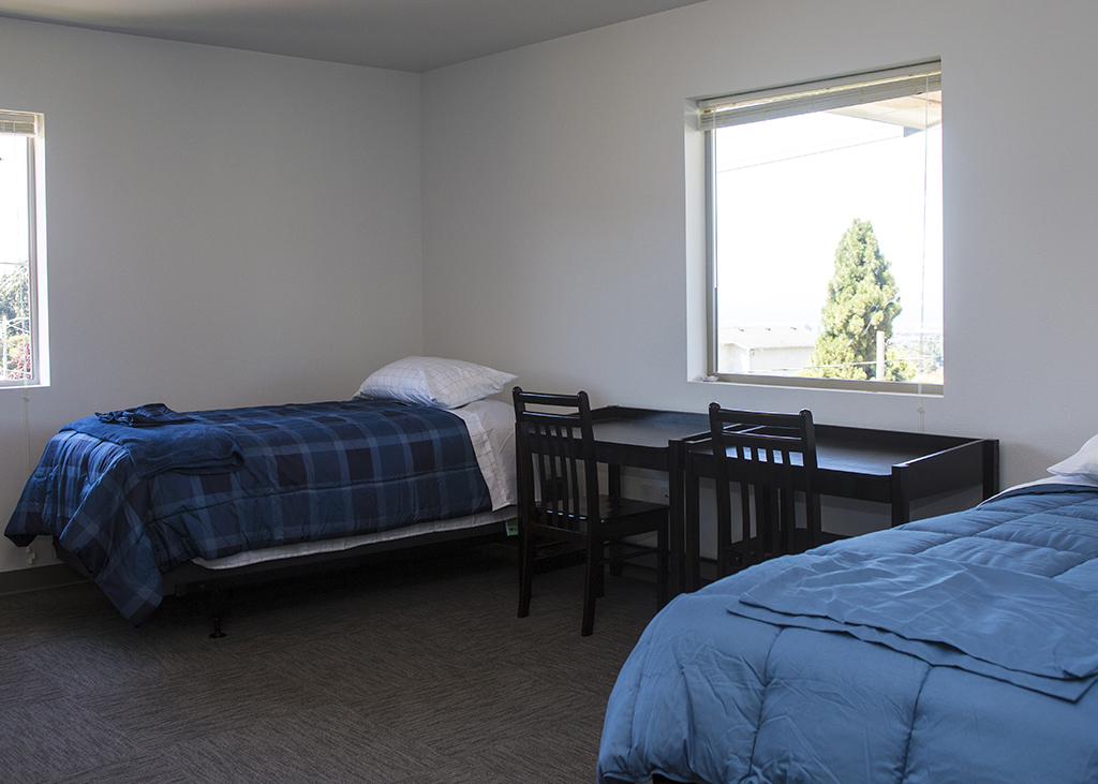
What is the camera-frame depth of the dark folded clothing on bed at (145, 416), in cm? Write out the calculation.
Opposite edges: (100, 421), (185, 413)
Real span across the view ≈ 33.0 cm
Apparent span = √((185 − 100)² + (421 − 413)²) = 85 px
Focal length ≈ 970 px
Distance = focal length × real span ÷ apparent span = 970 × 33.0 ÷ 85 = 376.6 cm
